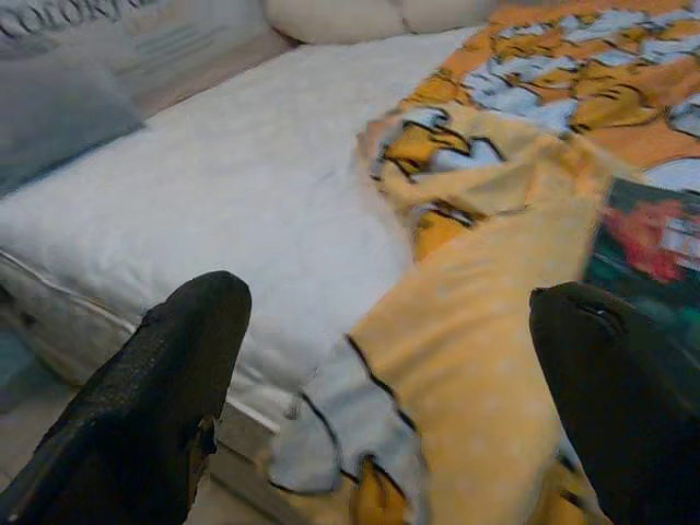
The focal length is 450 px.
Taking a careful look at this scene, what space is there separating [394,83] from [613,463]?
38.43 inches

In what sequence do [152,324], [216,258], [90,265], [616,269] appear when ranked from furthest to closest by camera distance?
1. [90,265]
2. [216,258]
3. [616,269]
4. [152,324]

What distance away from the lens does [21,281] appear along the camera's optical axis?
83.3 centimetres

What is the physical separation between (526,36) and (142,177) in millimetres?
868

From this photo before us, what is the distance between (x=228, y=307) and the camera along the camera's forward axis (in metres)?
0.09

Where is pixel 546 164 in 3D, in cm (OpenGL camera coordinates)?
(18.9, 9.7, -43.8)

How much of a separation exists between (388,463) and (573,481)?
13.6cm

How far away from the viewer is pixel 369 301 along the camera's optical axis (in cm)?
42.9

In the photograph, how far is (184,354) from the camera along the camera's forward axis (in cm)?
6.9

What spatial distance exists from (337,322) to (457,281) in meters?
0.13

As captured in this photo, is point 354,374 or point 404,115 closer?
point 354,374

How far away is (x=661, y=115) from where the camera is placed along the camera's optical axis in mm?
558

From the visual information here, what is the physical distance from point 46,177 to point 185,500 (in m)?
1.12

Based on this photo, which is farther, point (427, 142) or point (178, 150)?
point (178, 150)

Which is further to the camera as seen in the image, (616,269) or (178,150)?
(178,150)

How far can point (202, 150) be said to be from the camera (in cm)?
89.0

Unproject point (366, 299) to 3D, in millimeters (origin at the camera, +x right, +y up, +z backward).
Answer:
(13, -35, -433)

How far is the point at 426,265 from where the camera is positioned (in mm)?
385

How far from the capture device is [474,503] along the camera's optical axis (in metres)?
0.28

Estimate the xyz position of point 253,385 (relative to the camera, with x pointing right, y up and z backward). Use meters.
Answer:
(-0.109, -0.132, -0.482)

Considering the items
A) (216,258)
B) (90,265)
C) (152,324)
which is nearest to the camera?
(152,324)

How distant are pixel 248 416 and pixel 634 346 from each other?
18.82 inches

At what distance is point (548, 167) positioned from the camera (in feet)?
1.42
